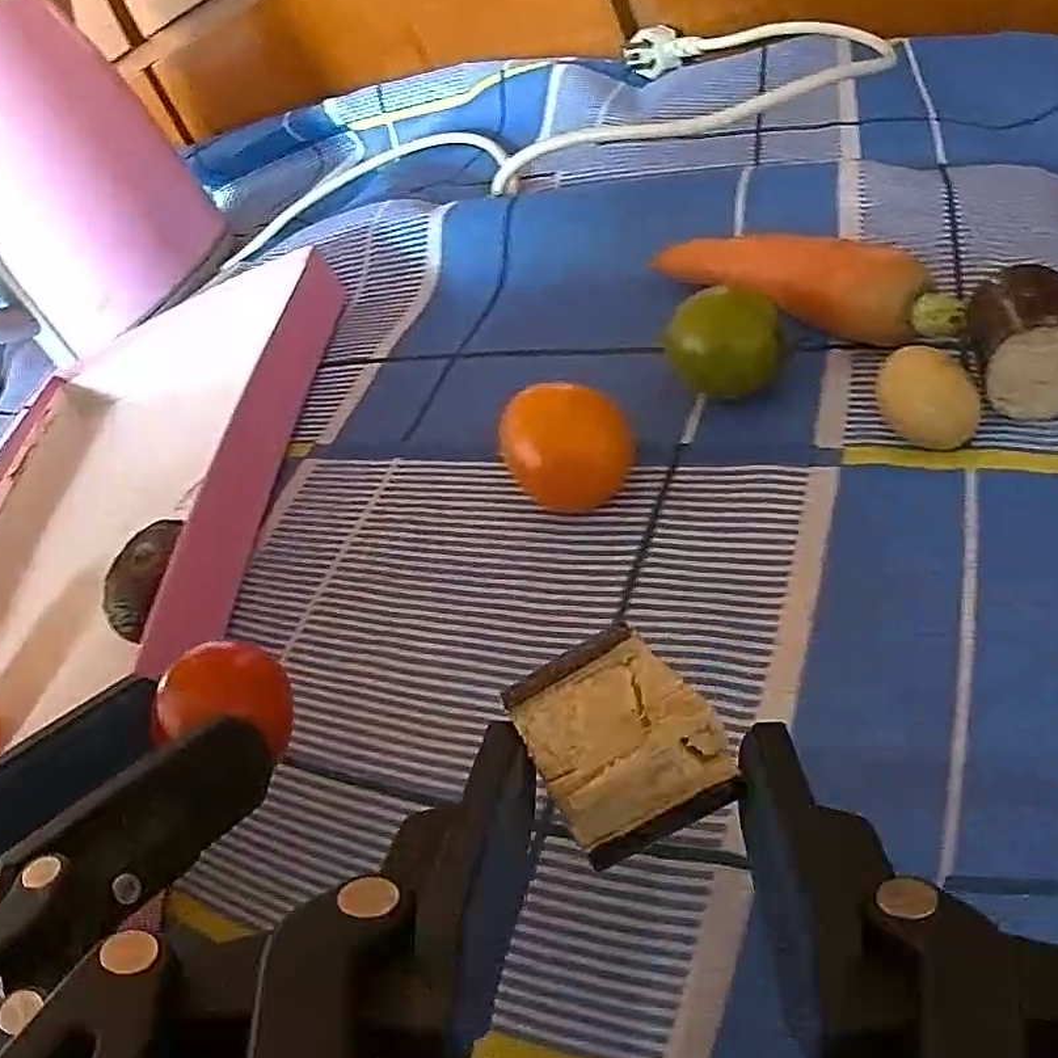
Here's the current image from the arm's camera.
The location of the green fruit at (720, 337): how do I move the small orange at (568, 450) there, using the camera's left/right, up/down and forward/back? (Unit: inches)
1.6 right / 1.3 up / 0.6 forward
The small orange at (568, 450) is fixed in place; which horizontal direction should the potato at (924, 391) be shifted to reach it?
left
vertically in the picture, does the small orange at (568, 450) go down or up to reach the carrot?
up
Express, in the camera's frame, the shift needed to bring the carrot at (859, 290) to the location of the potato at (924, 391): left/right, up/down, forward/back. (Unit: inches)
0.3 right / 1.3 down / 1.0 back
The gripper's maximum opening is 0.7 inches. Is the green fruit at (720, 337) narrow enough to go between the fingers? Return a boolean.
False
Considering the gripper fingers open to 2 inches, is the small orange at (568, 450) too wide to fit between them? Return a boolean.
False
